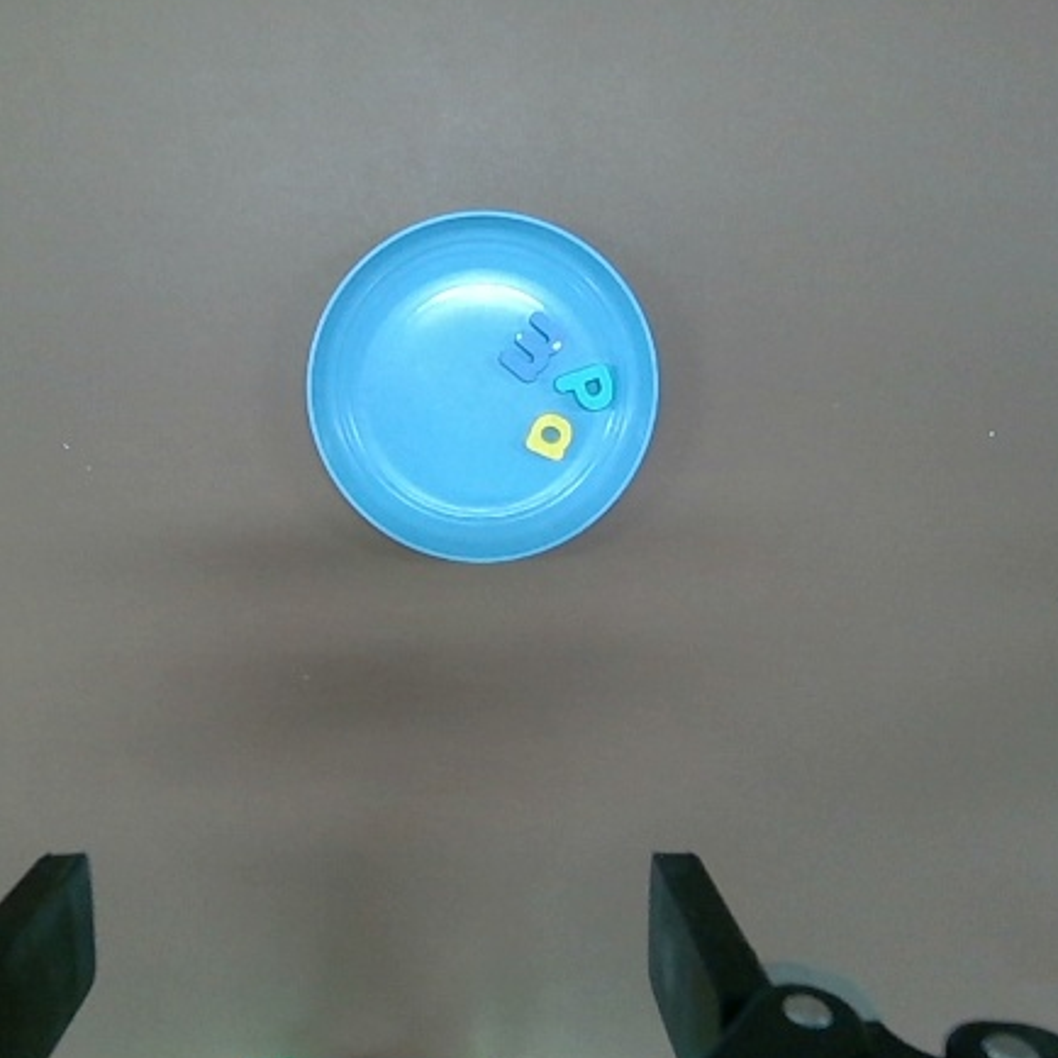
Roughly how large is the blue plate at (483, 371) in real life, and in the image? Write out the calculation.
Physical size ≈ 19.5 cm
Opposite edges: (482, 213), (482, 561)
Size in pixels = 561 - 213 = 348 px
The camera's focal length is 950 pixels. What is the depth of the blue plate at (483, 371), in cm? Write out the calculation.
Depth = focal length × physical size / size in pixels = 950 × 19.5 / 348 = 53.2 cm
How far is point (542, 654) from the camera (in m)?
0.589
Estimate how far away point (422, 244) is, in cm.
52.4
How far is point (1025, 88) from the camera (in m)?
0.520
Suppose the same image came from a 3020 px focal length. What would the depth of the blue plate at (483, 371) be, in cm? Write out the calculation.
Depth = focal length × physical size / size in pixels = 3020 × 19.5 / 348 = 169.2 cm
